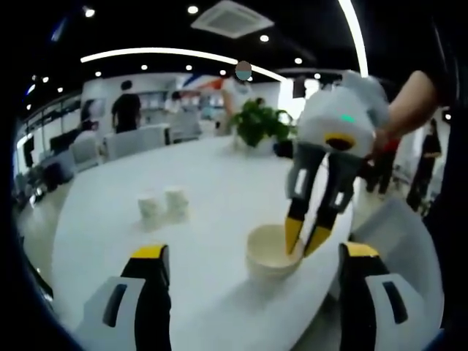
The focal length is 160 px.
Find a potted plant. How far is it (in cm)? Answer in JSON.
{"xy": [257, 123], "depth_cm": 75.8}
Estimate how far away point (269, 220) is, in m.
0.39
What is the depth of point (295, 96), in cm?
207.3
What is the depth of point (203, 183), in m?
0.56
